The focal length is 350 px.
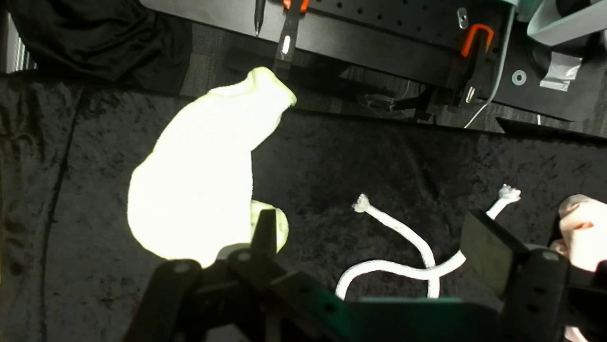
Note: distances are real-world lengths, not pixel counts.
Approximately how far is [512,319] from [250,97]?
1.216 feet

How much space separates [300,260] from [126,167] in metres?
0.25

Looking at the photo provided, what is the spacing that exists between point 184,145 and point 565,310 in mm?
385

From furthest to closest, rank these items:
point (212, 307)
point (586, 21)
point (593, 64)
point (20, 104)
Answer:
point (593, 64), point (20, 104), point (586, 21), point (212, 307)

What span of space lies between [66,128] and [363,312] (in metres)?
0.46

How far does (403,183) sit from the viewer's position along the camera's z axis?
1.502ft

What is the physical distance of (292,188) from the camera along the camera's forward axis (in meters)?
0.45

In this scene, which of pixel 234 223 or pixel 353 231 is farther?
pixel 353 231

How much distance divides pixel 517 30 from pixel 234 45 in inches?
41.93

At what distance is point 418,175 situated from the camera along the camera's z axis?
45.8 centimetres

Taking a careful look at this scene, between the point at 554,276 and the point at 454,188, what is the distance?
384 millimetres

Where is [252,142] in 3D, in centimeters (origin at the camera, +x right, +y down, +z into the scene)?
(-6.3, -3.7, 41.9)

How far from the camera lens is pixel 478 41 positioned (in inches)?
16.09

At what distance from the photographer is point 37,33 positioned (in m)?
1.25

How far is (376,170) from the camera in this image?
1.486ft

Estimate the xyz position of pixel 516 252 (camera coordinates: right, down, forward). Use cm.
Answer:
(7.6, 2.8, 12.4)

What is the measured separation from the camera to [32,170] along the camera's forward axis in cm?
41.8

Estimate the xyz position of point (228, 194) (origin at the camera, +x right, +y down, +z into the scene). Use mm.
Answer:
(-89, 25, 406)

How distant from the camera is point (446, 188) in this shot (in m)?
0.46

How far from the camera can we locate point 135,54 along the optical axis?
127.7 cm

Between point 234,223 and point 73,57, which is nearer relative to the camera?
point 234,223

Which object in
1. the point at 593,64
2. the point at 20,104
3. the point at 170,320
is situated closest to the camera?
the point at 170,320

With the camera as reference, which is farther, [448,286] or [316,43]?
[448,286]
